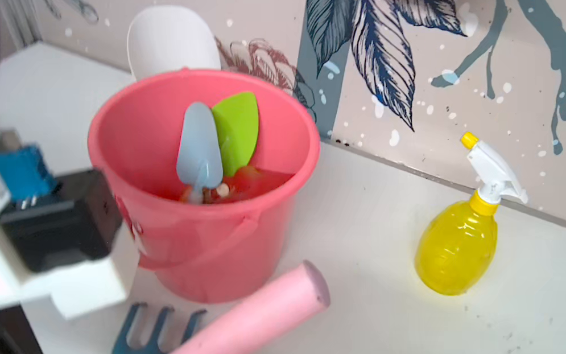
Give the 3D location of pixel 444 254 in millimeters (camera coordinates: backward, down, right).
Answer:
(-447, 89, 199)

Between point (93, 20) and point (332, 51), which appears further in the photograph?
point (93, 20)

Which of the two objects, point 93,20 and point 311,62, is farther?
point 93,20

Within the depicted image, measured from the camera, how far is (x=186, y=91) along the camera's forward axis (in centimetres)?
45.6

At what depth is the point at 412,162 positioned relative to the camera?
69.9 centimetres

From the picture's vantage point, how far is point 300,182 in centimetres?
34.8

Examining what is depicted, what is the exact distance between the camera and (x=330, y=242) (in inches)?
20.77

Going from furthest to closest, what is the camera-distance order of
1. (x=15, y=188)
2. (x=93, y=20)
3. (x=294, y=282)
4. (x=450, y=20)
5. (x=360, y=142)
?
(x=93, y=20), (x=360, y=142), (x=450, y=20), (x=294, y=282), (x=15, y=188)

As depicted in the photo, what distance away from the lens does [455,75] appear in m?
0.606

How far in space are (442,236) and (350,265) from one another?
0.413 feet

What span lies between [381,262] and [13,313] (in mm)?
419

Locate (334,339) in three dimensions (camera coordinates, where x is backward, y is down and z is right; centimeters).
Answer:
(-42.7, 17.6, 6.1)

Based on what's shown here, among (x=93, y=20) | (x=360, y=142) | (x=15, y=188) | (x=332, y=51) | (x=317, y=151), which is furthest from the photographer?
(x=93, y=20)

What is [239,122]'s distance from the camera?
47.0cm

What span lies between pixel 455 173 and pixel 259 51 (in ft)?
1.341

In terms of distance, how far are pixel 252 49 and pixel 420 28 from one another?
288mm

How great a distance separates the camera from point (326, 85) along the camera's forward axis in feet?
2.271

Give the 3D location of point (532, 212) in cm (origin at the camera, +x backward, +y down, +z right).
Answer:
(-65.4, 6.1, 45.4)

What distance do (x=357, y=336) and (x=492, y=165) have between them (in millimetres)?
233

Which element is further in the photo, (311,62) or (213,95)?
(311,62)

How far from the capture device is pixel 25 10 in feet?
2.680

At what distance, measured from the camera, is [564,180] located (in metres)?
0.618

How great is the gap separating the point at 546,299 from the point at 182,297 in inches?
19.05
